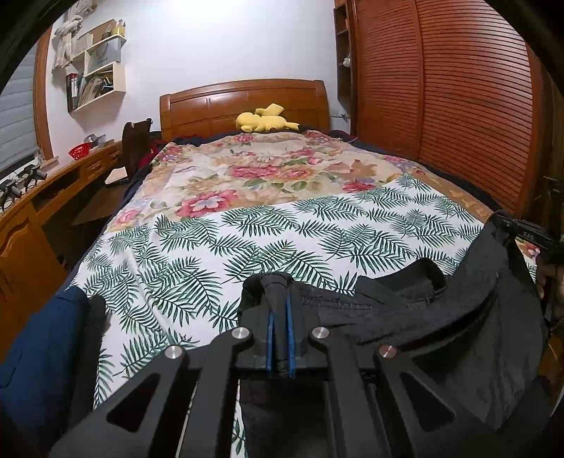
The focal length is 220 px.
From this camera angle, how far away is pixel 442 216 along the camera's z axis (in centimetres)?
52.6

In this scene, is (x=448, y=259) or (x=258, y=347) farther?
(x=448, y=259)

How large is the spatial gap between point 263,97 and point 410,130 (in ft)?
3.98

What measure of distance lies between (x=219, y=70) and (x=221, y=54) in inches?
6.49

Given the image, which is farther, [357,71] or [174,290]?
[357,71]

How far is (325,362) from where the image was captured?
0.214ft

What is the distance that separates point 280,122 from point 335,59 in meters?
1.01

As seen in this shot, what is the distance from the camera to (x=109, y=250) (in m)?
0.47

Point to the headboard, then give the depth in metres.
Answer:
(243, 102), 1.560 metres

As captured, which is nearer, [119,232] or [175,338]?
[175,338]

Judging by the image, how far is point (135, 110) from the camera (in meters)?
1.39

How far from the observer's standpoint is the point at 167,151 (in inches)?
50.57

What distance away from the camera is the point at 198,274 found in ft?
1.33

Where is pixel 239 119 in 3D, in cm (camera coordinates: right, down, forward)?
(-31.1, -88.8, 148.7)

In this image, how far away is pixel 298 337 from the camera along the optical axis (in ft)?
0.25

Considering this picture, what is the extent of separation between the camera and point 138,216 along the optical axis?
25.92 inches

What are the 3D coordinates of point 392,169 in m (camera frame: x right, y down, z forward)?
(0.472, -0.271, 0.792)

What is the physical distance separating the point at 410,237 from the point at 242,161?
93.3 centimetres
